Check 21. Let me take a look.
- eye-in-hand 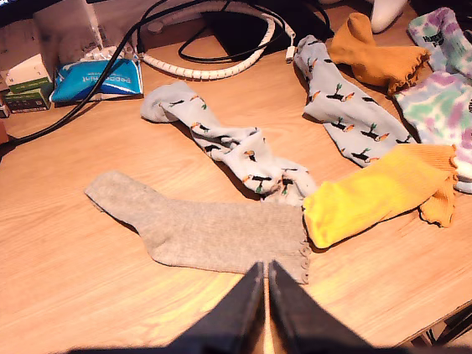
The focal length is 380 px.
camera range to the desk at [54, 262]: 14.7 inches.
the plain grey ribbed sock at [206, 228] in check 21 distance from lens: 14.9 inches.
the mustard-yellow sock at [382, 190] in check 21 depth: 14.9 inches.
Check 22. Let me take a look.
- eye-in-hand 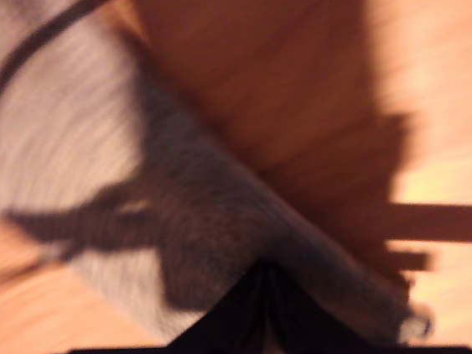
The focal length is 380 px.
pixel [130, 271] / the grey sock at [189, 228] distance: 1.0 inches.
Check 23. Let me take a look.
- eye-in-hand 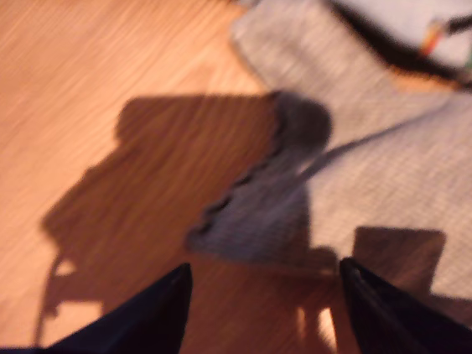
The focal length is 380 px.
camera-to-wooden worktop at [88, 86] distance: 7.5 inches.
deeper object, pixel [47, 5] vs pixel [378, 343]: Pixel [47, 5].
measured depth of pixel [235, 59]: 7.1 inches.
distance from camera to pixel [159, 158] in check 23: 7.1 inches.
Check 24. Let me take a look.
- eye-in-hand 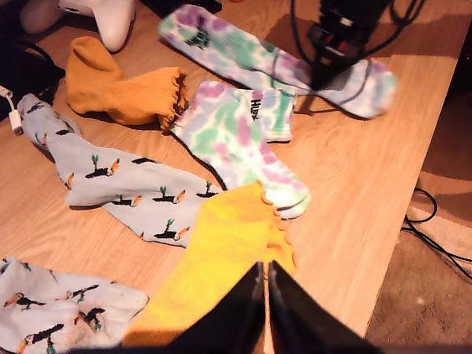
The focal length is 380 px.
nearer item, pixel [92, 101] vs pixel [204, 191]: Pixel [204, 191].
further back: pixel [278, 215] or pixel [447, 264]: Pixel [447, 264].
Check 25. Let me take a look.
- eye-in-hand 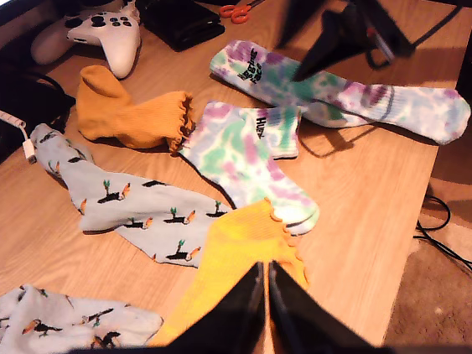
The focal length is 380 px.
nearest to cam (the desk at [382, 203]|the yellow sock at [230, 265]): The yellow sock.
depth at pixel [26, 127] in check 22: 4.6 inches.
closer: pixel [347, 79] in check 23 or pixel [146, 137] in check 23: Pixel [347, 79] in check 23.
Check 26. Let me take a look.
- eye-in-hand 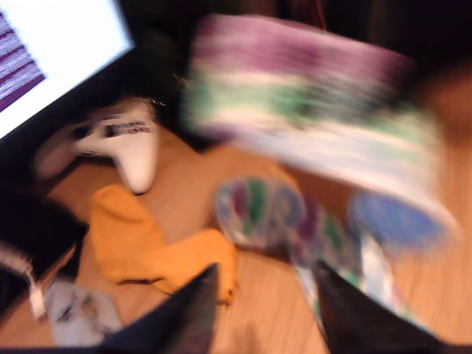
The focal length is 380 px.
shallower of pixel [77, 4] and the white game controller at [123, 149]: Pixel [77, 4].
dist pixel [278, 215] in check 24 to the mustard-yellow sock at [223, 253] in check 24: 2.6 inches.
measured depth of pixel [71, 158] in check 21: 18.3 inches.
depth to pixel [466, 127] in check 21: 17.7 inches.
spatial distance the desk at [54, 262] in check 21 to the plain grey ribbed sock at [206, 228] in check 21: 5.8 inches.
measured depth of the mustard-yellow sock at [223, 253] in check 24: 11.6 inches.
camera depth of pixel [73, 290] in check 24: 12.3 inches.
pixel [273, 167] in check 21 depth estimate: 15.7 inches.
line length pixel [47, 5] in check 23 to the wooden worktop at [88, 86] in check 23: 1.9 inches.
